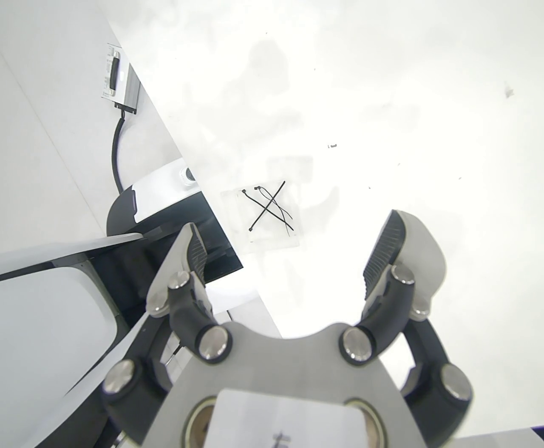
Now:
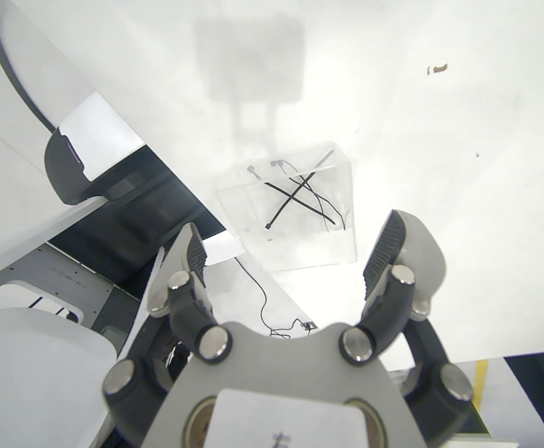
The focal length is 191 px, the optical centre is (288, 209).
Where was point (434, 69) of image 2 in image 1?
[329, 144]
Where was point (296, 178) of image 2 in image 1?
[268, 196]
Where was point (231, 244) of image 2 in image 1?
[231, 292]
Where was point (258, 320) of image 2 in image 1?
hidden
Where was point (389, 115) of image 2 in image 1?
[314, 163]
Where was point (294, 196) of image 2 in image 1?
[267, 208]
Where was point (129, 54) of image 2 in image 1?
[198, 137]
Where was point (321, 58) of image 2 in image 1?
[278, 139]
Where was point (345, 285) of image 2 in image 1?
[308, 291]
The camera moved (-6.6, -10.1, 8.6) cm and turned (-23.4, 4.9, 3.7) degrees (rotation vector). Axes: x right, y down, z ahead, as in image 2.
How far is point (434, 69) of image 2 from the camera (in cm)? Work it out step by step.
Match in image 1: (329, 144)
Lens distortion: small
With the camera's turn undone = (329, 144) rotated by (23.4, -4.9, -3.7) degrees = (313, 35)
Disparity in x = 313 − 434 = -121 px
Pixels from centre = 313 − 288 = 25 px
Depth = (focal length × move right − pixels from centre × move ahead) / disparity = (191 × (-6.6) − 25 × 8.6) / (-121) = (-1260.6 − 215) / (-121) = -1475.6 / (-121) = 12.2 cm
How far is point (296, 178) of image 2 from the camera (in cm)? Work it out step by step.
Match in image 1: (268, 196)
Lens distortion: small
With the camera's turn undone = (268, 196) rotated by (23.4, -4.9, -3.7) degrees = (244, 112)
Disparity in y = 112 − 178 = -66 px
Pixels from centre = 112 − 209 = -97 px
Depth = (focal length × move down − pixels from centre × move ahead) / disparity = (191 × (-10.1) − (-97) × 8.6) / (-66) = (-1929.1 − (-834.2)) / (-66) = -1094.9 / (-66) = 16.6 cm
